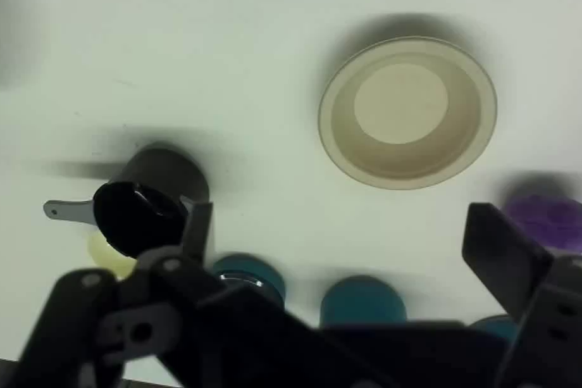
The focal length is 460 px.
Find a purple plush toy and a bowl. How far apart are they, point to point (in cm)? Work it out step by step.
Purple plush toy: pixel (554, 219), depth ≈ 43.4 cm
Bowl: pixel (408, 108), depth ≈ 45.9 cm
Gap in the image plane ≈ 16.6 cm
Depth gap = 45.9 - 43.4 = 2.5 cm
Distance = √(gap in the image plane² + depth gap²) = √(16.6² + 2.5²) = 16.8 cm
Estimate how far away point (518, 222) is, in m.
0.45
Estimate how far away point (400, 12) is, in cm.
41.5
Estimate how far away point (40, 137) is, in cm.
56.6
